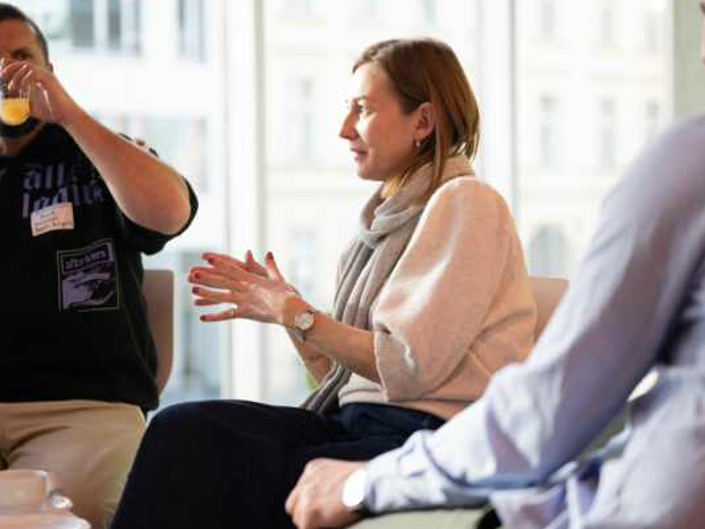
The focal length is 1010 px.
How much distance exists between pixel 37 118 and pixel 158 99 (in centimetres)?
189

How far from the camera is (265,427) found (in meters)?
1.85

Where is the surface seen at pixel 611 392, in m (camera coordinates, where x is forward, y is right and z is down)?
(1.15, 0.29, 0.14)

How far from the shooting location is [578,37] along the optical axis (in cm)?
516

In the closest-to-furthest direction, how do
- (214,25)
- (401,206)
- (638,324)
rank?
1. (638,324)
2. (401,206)
3. (214,25)

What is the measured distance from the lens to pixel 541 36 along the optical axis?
500 cm

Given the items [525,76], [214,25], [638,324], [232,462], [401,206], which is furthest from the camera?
[525,76]

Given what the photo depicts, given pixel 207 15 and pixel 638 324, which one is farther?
pixel 207 15

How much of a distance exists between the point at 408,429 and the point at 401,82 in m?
0.74

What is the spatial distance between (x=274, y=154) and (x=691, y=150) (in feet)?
11.2

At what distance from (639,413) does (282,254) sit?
3334mm

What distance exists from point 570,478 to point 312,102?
3452 millimetres

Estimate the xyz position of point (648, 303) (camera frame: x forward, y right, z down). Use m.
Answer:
(1.09, 0.32, 0.04)

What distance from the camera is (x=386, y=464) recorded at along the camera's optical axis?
4.55 feet

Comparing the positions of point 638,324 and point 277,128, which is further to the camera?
point 277,128

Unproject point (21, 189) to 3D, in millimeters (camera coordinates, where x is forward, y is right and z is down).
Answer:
(2482, -822, -186)

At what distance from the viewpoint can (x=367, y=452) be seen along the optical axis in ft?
5.86

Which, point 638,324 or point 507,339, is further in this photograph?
point 507,339

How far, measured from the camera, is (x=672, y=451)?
3.52 ft

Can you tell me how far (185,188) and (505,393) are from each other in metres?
1.40

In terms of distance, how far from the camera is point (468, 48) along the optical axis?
16.0 ft

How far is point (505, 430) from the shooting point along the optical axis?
3.94ft

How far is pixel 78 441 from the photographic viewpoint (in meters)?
2.25
